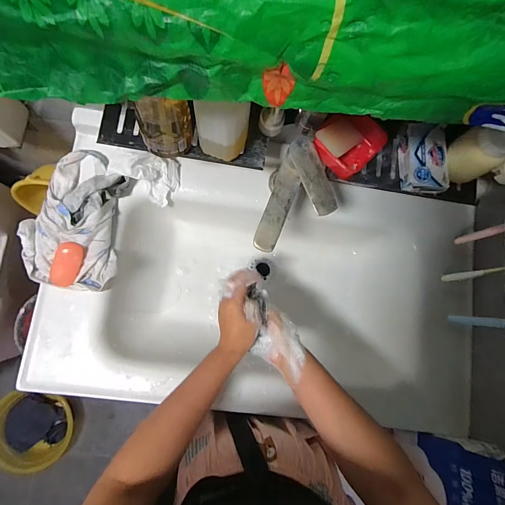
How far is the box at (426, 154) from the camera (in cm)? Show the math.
Edges: (423, 123), (423, 193)
Actual size ~ 10.6 cm
Apparent size = 193 - 123 = 70 px
Focal length ~ 320 px
Depth = focal length * actual size / apparent size = 320 * 10.6 / 70 = 48.5 cm
